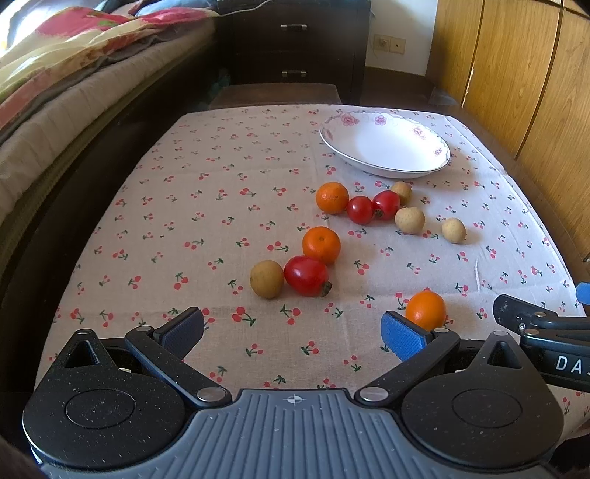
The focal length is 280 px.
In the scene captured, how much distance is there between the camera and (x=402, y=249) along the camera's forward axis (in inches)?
10.28

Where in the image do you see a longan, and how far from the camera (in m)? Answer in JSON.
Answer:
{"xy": [267, 279], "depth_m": 0.213}

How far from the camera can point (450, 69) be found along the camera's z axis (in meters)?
0.945

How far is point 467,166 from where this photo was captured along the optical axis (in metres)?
0.361

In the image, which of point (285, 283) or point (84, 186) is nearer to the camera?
point (285, 283)

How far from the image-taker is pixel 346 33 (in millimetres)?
796

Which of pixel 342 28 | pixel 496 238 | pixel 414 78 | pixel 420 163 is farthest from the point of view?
pixel 414 78

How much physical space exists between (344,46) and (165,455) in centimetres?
117.1

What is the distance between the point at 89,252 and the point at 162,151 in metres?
0.211

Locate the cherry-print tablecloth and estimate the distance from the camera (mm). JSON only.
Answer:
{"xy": [221, 206], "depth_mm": 297}

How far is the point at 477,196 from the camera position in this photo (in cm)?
31.6

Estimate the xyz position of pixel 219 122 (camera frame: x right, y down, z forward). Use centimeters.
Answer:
(-13.6, -23.1, 45.4)

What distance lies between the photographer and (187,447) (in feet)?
0.135

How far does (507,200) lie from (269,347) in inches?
14.89

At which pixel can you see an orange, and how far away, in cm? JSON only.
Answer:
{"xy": [426, 309], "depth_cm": 18.7}

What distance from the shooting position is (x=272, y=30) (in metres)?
0.789

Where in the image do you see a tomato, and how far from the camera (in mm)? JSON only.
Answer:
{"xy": [306, 275], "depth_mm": 213}

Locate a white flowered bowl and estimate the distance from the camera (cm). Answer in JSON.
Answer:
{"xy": [387, 147], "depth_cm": 38.0}

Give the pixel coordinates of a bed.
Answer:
[55,92]

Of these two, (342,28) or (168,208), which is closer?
(168,208)

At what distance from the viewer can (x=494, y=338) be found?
79 millimetres

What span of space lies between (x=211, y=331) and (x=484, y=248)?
11.52 inches

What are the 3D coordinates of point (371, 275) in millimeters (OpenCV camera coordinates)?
(69, 23, 238)
